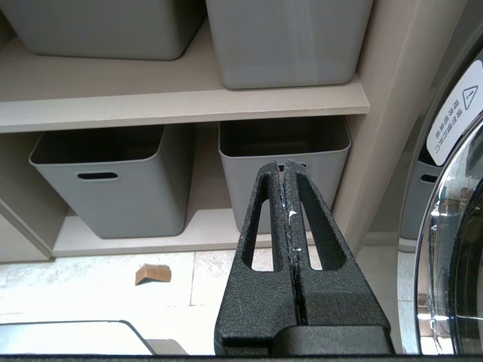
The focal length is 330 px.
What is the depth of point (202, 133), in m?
1.05
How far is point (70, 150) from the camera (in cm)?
72.9
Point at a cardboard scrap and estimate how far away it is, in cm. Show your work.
Location: (151, 273)
Endpoints: (135, 275), (170, 271)
Size in pixels = sqrt((170 - 135)**2 + (275 - 271)**2) = 35 px
True size ~ 8.7 cm
Distance from the camera = focal length * true size / size in pixels = 330 * 8.7 / 35 = 82.0 cm
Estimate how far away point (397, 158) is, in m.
0.52
